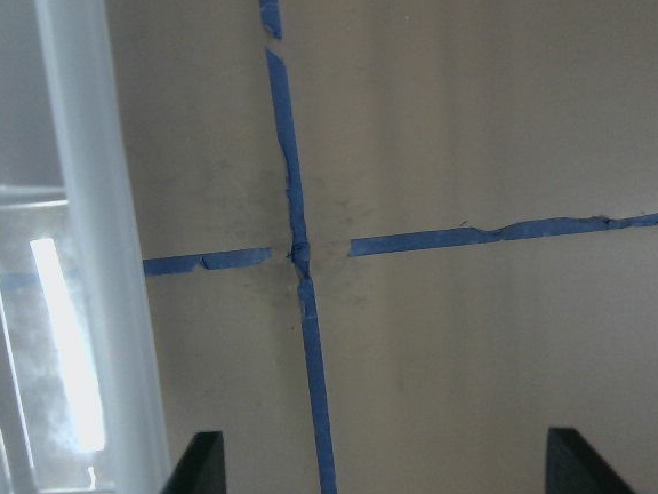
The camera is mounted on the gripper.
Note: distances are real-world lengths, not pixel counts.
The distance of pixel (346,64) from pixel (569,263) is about 17 centimeters.
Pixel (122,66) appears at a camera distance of 29 centimeters.
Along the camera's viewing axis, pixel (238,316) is 31 centimeters out.
